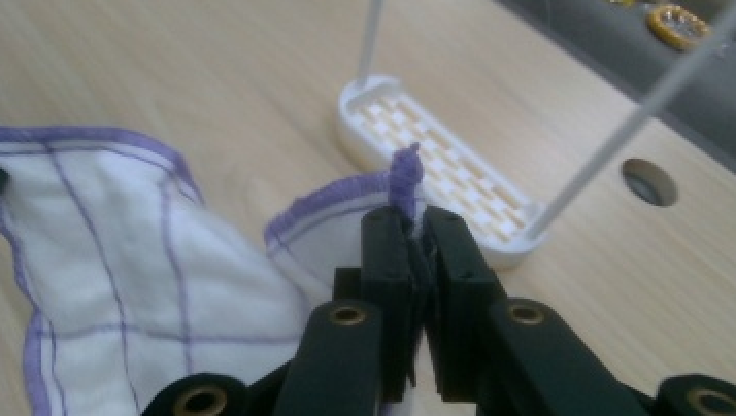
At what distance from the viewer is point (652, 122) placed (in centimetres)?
40.7

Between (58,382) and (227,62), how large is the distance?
241 millimetres

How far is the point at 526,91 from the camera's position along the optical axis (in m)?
0.40

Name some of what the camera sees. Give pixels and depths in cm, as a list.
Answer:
- rack [446,171]: 30.7 cm
- cloth [118,264]: 17.6 cm

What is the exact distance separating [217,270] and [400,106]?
0.681ft

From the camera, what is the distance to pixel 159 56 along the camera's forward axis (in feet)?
1.09

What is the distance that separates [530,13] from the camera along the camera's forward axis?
170.1cm

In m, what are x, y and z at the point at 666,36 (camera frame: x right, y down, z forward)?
(1.183, -0.682, 1.772)

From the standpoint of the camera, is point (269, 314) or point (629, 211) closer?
point (269, 314)

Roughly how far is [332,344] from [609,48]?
77.06 inches

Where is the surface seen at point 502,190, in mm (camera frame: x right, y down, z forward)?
(91, -12, 306)

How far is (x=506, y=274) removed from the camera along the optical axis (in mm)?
284

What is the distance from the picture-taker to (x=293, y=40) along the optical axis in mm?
372

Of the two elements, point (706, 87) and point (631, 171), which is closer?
point (631, 171)

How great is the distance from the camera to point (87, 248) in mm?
174

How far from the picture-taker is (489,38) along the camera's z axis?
43.2cm

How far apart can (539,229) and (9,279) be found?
28.7cm

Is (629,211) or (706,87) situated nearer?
(629,211)
